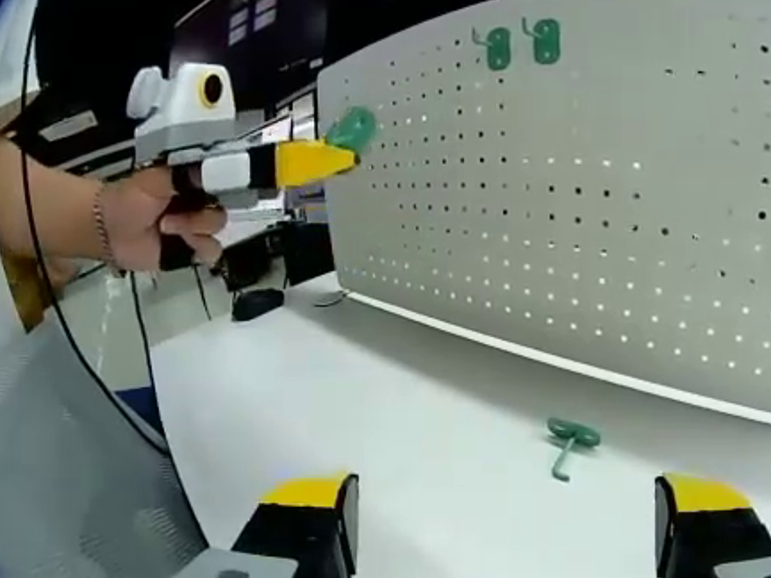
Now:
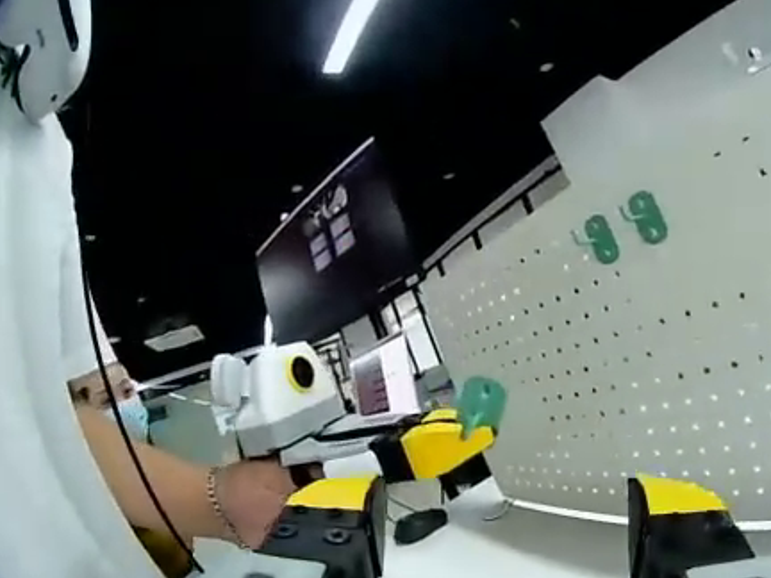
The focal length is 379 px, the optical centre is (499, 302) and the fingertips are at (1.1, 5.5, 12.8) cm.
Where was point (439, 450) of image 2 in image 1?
[303, 162]
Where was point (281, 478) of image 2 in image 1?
[164, 181]
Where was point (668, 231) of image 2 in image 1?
[560, 56]
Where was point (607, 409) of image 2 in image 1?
[453, 206]
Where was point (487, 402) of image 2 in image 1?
[358, 130]
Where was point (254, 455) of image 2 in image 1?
[146, 164]
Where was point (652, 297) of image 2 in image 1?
[526, 109]
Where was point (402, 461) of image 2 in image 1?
[270, 166]
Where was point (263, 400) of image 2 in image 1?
[172, 107]
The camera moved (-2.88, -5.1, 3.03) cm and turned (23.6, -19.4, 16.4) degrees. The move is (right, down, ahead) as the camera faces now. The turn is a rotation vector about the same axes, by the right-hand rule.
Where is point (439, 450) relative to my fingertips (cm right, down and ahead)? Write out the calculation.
Match in image 1: (303, 162)
Lens distortion: too large to triangulate
Depth by eye ≈ 18.8 cm
Right of the camera ≈ -3.2 cm
Down from the camera ≈ 7.9 cm
From the fingertips = (right, down, depth) - fingertips = (-3.2, 7.9, 18.8) - (1.1, 5.5, 12.8) = (-4.3, 2.4, 6.0) cm
Is that point where the fingertips would close? no
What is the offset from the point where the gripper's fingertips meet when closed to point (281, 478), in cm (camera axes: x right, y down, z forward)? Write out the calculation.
Match in image 1: (164, 181)
Lens distortion: too large to triangulate
Depth by eye ≈ 19.2 cm
Right of the camera ≈ -13.9 cm
Down from the camera ≈ 11.3 cm
From the fingertips = (right, down, depth) - fingertips = (-13.9, 11.3, 19.2) - (1.1, 5.5, 12.8) = (-15.0, 5.8, 6.4) cm
Is that point where the fingertips would close? no
